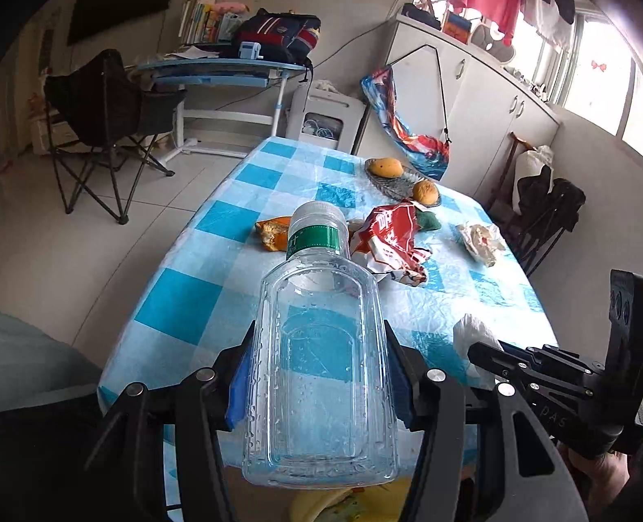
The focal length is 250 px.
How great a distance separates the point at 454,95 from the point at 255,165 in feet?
3.924

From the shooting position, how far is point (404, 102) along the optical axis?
1.013 meters

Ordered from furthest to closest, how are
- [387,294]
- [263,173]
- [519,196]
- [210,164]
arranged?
[210,164] → [519,196] → [263,173] → [387,294]

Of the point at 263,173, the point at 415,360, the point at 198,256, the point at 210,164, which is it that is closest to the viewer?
the point at 415,360

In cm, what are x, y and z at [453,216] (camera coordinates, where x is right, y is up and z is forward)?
(23.6, 7.9, 40.2)

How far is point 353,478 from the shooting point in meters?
0.055

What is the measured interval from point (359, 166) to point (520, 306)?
360mm

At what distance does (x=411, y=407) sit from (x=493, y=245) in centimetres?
36.6

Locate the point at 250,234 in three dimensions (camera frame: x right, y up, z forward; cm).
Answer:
(-7.0, 2.7, 24.3)

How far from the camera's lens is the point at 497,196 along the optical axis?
3.979ft

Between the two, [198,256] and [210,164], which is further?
[210,164]

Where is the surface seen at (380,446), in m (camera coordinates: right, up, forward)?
(0.020, -0.061, 0.065)

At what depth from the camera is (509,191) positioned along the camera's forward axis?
1.191 metres

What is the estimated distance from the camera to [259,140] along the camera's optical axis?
1.381m

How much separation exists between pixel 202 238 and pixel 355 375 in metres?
0.197

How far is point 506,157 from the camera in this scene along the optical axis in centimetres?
111.5

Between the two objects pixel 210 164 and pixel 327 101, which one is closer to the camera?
pixel 327 101

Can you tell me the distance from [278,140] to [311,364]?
0.461 metres

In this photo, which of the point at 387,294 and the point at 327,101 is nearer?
the point at 387,294

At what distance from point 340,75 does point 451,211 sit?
3.872 feet

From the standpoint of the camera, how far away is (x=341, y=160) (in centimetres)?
43.9

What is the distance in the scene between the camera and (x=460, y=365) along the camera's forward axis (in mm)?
188

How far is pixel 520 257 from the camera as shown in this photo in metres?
1.098
